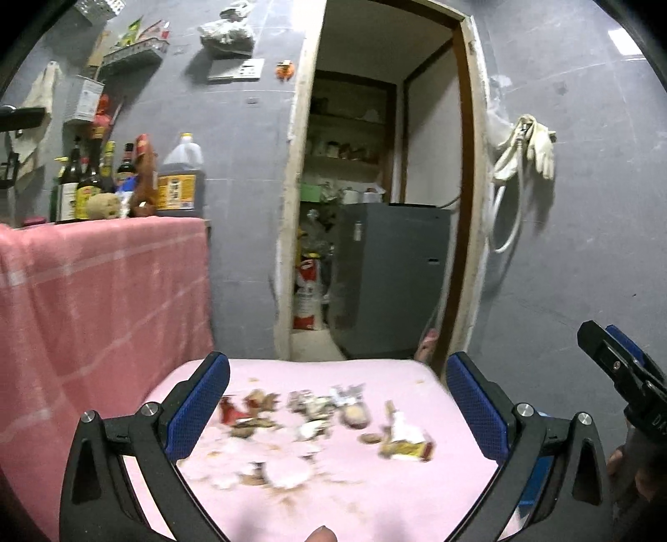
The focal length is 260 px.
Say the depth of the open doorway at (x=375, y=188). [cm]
201.3 cm

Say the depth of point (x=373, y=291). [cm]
122.3 cm

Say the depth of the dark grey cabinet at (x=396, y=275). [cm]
123.7 cm

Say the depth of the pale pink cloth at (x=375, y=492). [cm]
18.5 cm

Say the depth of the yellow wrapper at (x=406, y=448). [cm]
23.2 cm

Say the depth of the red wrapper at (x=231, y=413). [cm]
26.9 cm

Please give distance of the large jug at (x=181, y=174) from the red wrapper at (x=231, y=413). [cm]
59.4 cm

